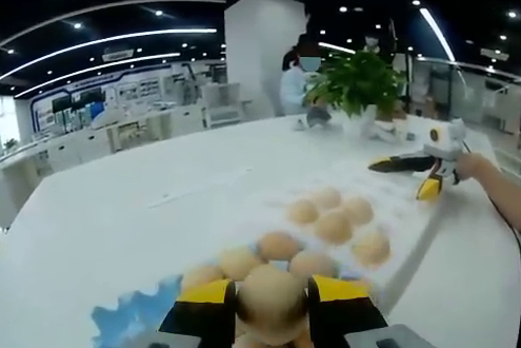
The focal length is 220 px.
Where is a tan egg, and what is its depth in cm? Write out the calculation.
Location: (275, 245)
Edges: (258, 245), (299, 245)
Size in pixels = 299 - 258 = 41 px
Actual size ≈ 4.3 cm
Distance = focal length * actual size / size in pixels = 220 * 4.3 / 41 = 23.1 cm
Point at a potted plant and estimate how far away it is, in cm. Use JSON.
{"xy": [357, 84], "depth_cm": 67.0}
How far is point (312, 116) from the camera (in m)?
0.98
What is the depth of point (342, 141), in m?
0.74
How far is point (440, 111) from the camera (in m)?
4.23
